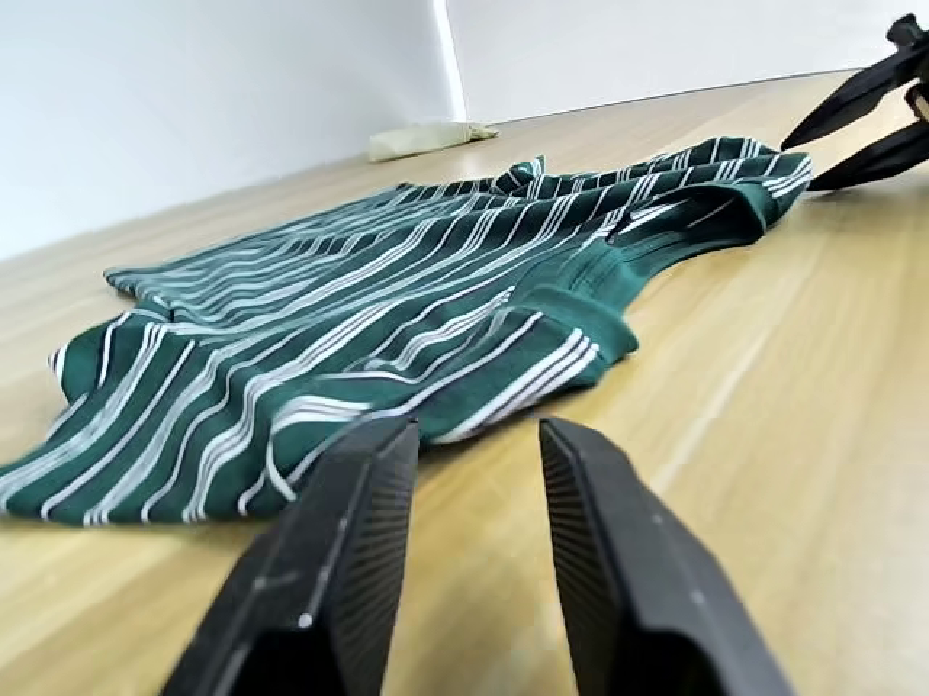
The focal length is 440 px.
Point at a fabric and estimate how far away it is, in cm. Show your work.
Position in the image: (446, 305)
Edge pixels: (49, 434), (778, 218)
Size in the image = √((778 - 49)² + (434 - 218)²) = 760 px
Physical size ≈ 37.7 cm
Depth = focal length · physical size / size in the image = 440 · 37.7 / 760 = 21.8 cm
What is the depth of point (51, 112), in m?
0.53
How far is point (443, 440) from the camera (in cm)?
14.3
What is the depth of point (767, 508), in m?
0.12
